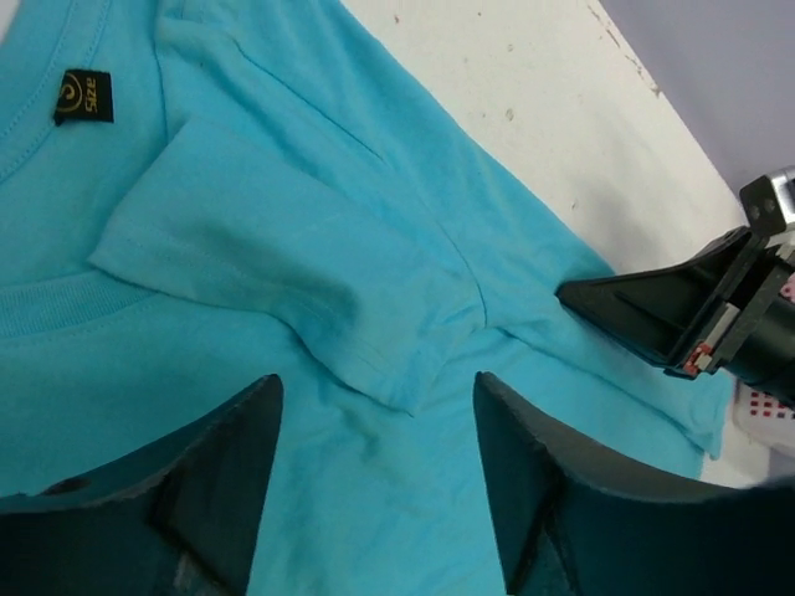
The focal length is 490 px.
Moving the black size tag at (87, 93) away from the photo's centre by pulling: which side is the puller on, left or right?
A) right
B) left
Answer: B) left
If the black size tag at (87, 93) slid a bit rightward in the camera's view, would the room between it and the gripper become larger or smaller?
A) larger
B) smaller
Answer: B) smaller
